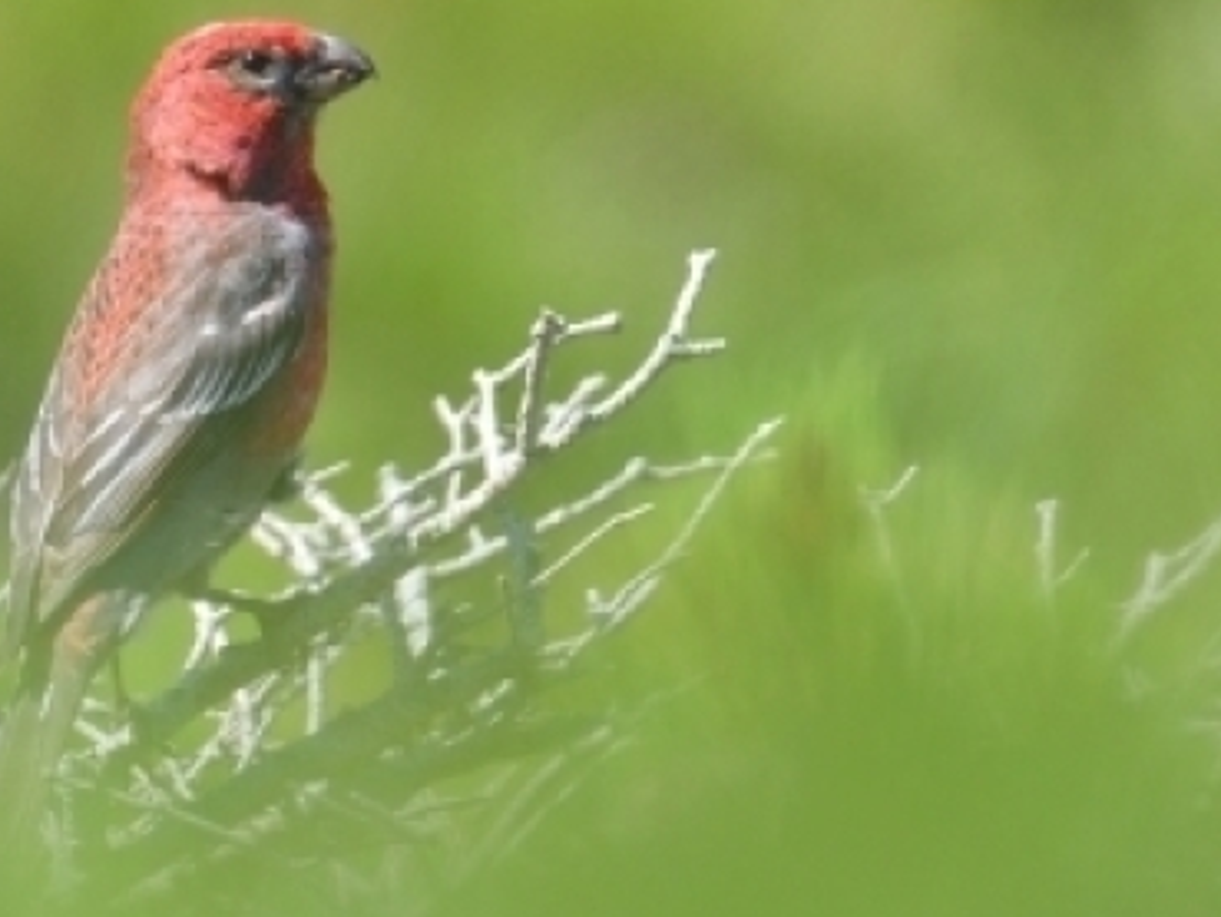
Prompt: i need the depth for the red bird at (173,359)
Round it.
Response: Estimated at 1.9 m.

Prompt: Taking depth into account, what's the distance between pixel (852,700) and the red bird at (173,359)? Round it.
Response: Looks like 1.1 m.

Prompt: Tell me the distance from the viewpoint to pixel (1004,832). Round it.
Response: Looks like 0.8 m.

